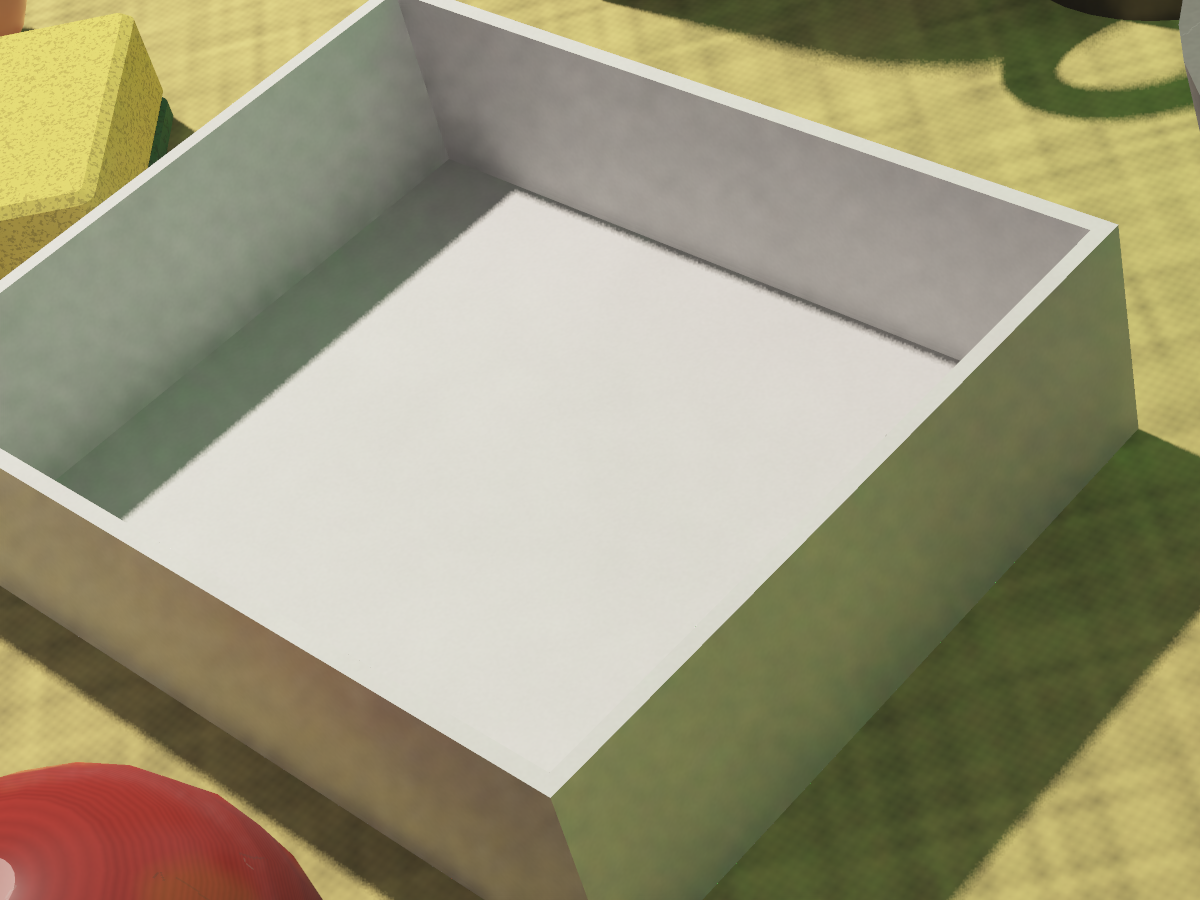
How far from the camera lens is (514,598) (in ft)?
1.378

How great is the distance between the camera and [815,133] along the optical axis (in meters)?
0.426

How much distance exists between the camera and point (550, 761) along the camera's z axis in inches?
15.43

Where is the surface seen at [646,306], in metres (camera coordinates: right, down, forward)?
(0.009, -0.027, 0.469)

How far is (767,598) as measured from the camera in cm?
35.4

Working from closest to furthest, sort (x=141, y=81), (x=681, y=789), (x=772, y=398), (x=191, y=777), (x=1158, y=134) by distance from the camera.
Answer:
(x=681, y=789) < (x=191, y=777) < (x=772, y=398) < (x=1158, y=134) < (x=141, y=81)

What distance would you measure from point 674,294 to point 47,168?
0.434ft

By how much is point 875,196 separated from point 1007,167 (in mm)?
65

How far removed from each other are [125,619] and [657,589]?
0.089 m

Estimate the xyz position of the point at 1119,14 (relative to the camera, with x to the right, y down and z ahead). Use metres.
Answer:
(0.106, -0.089, 0.506)

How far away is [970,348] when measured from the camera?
43.4cm

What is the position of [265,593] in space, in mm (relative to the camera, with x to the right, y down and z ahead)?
(-59, 25, 434)

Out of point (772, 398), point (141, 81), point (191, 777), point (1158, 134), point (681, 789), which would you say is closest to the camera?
point (681, 789)

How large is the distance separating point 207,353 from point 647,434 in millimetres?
98

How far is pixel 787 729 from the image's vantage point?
0.371 m

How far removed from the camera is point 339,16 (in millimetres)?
574

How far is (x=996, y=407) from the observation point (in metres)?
0.383

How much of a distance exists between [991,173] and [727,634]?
0.163 metres

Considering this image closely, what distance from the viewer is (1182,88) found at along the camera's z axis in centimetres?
48.6

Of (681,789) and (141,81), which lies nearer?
(681,789)

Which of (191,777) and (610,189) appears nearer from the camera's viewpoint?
(191,777)

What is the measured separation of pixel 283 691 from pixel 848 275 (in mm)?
132
